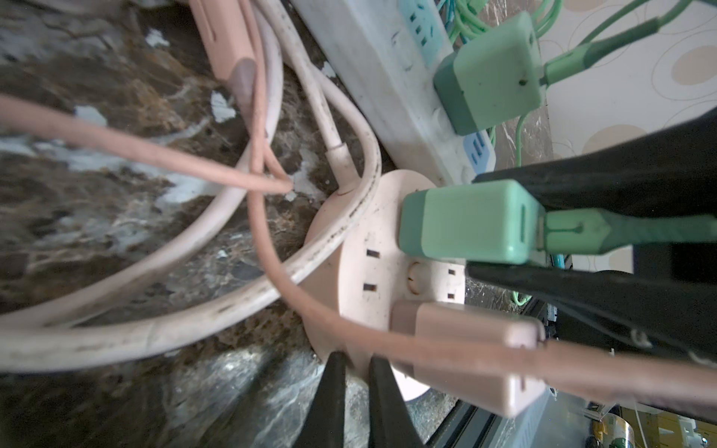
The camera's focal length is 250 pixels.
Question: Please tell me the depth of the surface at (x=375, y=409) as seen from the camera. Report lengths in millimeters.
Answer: It's 73 millimeters away.

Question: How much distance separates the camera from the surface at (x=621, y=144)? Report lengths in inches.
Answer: I'd estimate 3.0 inches.

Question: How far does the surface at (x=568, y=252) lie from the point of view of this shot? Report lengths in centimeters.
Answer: 8.7 centimeters, roughly.

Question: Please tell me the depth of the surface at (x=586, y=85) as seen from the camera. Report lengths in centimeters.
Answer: Somewhere near 54.1 centimeters.

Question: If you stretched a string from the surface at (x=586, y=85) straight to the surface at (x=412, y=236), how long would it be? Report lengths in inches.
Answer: Roughly 27.8 inches.

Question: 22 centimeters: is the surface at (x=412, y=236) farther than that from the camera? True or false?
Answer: false

